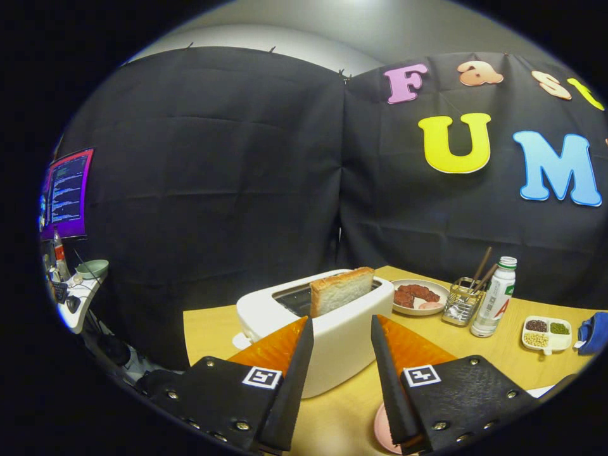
the toaster at (x=320, y=329) compared to the point at (x=339, y=388), nearer: the toaster at (x=320, y=329)
nearest to cam (the bread slice at (x=341, y=289)|the point at (x=180, y=202)): the bread slice at (x=341, y=289)
estimated 3D distance, the toaster at (x=320, y=329) to the bread slice at (x=341, y=289): 2.5 inches
camera range gap the point at (x=351, y=224) over the point at (x=223, y=145): 11.1 inches
